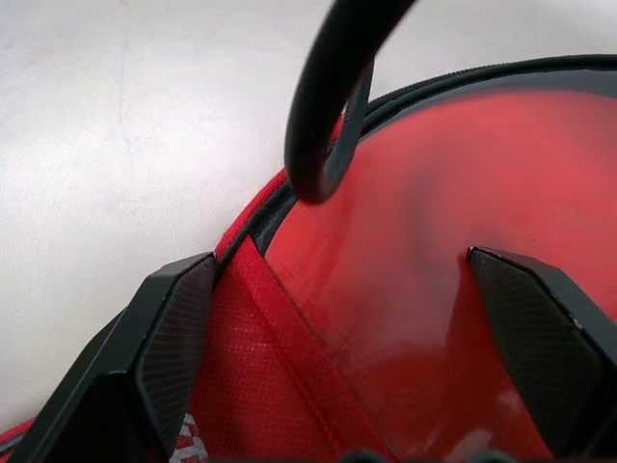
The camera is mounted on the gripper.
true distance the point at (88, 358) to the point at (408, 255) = 7.6 cm.
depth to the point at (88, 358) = 6.2 cm.
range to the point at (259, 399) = 8.3 cm.
